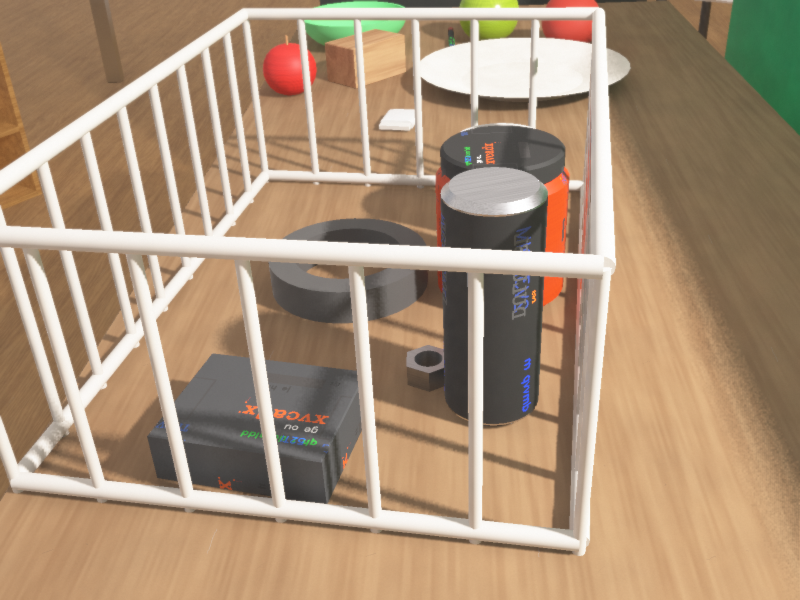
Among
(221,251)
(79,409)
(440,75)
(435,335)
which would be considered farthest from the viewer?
(440,75)

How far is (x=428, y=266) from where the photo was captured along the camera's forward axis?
1.092ft

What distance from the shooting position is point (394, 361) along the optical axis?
537 mm

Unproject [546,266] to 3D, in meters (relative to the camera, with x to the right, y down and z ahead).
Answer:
(0.054, -0.012, 0.323)

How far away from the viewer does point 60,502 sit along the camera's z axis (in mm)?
442

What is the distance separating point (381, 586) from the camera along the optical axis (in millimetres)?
387

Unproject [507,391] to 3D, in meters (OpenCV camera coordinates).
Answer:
(0.057, 0.049, 0.463)

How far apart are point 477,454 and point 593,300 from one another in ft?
0.300

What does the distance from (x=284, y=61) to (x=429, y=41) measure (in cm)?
29.2

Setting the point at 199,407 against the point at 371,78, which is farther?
the point at 371,78

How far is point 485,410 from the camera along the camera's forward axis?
0.469m

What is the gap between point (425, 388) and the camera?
20.02 inches

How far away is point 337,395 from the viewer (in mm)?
461

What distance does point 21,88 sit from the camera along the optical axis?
131.59 inches

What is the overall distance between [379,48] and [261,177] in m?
0.329

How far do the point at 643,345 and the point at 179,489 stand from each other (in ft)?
0.951

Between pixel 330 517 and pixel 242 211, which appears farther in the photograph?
pixel 242 211
